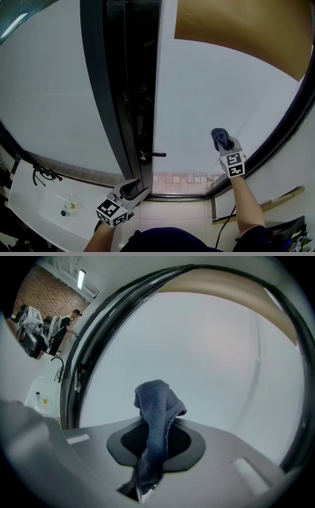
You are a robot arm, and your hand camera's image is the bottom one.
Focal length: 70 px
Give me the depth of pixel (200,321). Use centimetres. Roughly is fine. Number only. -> 14
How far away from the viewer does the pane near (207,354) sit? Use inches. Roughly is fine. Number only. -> 5
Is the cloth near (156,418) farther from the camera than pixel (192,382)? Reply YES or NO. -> NO
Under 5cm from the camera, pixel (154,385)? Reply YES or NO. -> NO
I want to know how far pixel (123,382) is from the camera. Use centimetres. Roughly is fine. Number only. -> 18
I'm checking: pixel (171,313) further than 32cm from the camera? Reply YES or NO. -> NO
